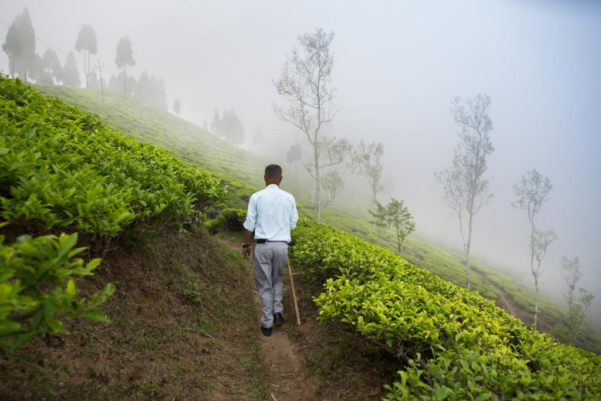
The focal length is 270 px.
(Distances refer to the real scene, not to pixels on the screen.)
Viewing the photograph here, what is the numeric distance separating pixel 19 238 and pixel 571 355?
644 centimetres

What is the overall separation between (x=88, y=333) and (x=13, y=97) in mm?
4523

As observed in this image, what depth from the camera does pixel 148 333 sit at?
3.24 metres

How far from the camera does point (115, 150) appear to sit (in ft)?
14.9

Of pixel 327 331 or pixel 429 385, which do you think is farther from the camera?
pixel 327 331

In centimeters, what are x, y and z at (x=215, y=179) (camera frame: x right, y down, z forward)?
(-204, -51, 656)

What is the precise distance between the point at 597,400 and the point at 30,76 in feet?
304

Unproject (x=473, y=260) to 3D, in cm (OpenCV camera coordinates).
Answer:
(3625, 1255, 5728)

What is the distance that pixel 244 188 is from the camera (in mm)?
21719

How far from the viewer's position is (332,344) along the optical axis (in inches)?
172

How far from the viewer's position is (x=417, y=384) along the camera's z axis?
2438 millimetres

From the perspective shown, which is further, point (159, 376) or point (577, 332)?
point (577, 332)

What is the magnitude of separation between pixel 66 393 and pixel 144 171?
2.83m

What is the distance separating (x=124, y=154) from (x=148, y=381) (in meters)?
3.20

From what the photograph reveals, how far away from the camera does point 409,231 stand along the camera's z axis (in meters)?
20.6

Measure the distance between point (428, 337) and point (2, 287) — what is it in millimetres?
3686

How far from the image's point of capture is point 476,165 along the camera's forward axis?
106 feet

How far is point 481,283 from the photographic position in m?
35.8

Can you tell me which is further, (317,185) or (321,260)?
(317,185)

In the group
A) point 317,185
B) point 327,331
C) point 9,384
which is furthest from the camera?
point 317,185

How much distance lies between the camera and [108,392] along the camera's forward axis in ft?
7.90

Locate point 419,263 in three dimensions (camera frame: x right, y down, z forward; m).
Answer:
(14.30, 7.56, 32.88)

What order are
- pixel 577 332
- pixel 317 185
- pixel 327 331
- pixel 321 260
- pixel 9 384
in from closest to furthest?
pixel 9 384 < pixel 327 331 < pixel 321 260 < pixel 317 185 < pixel 577 332
